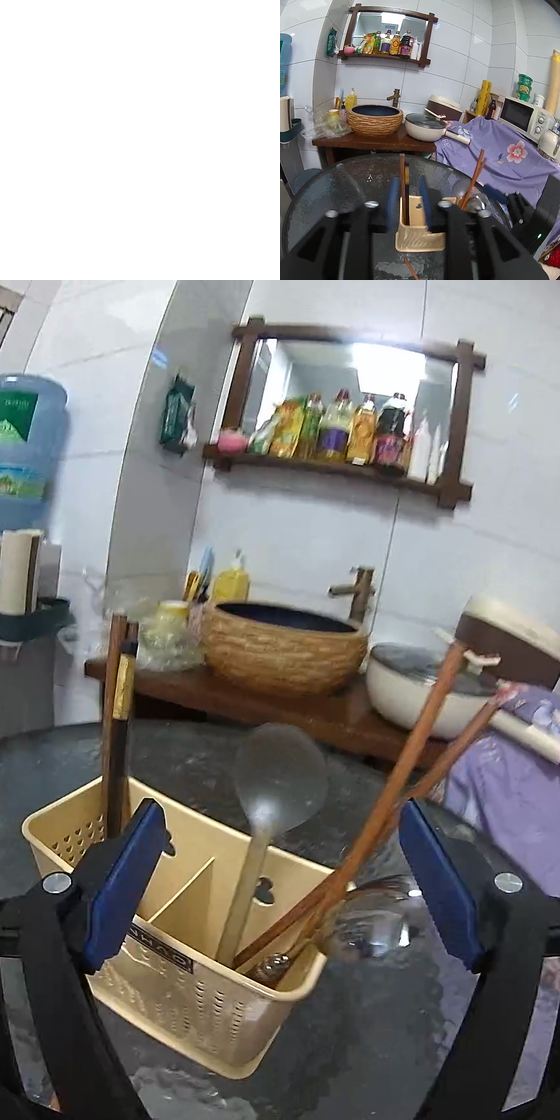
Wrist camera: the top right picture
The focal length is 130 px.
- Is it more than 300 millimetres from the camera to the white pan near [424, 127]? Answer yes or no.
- yes
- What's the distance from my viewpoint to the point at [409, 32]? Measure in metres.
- 0.797 metres
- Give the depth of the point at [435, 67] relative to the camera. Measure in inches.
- 42.4 inches
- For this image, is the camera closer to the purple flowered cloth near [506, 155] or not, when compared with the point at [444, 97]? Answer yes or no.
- yes
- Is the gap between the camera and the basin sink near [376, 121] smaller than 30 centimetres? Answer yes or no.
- no
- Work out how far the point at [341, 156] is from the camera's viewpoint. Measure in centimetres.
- 78.3 centimetres
